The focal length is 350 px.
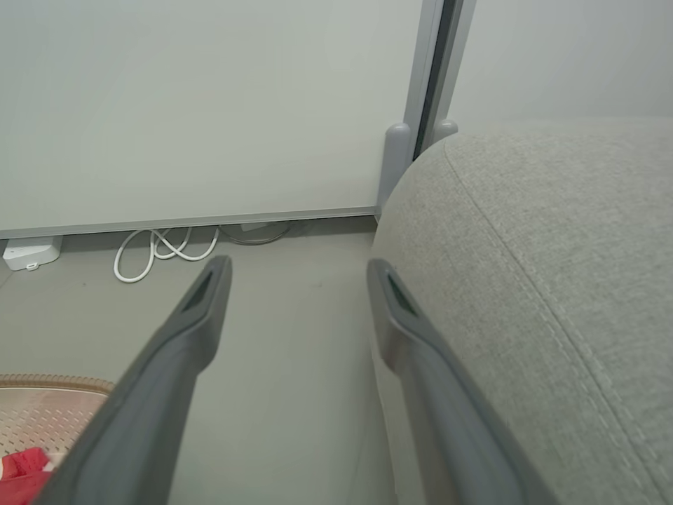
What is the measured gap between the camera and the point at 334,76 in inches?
19.73

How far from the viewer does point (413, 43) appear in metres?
0.491

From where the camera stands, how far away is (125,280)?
598 millimetres

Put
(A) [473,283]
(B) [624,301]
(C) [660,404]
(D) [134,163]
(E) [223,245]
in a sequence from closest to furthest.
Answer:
(C) [660,404] < (B) [624,301] < (A) [473,283] < (D) [134,163] < (E) [223,245]

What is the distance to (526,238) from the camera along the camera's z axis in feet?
0.648

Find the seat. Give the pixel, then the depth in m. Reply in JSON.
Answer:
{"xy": [592, 280], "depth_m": 0.166}

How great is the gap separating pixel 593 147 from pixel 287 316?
0.453 meters

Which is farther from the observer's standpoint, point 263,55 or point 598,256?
point 263,55

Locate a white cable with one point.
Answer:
(165, 248)

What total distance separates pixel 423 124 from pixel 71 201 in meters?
0.630

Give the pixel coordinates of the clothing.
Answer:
[17, 470]

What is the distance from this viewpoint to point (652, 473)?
0.114 metres

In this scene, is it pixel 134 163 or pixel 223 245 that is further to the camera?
pixel 223 245

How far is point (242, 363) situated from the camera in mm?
501

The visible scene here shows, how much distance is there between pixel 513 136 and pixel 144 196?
22.25 inches

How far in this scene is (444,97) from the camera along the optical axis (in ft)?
1.816

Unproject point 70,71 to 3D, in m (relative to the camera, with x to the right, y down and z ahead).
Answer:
(-0.370, -0.253, 0.428)

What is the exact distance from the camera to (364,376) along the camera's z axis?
50.1 centimetres

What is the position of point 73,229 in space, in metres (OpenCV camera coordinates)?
(-0.498, -0.044, 0.592)
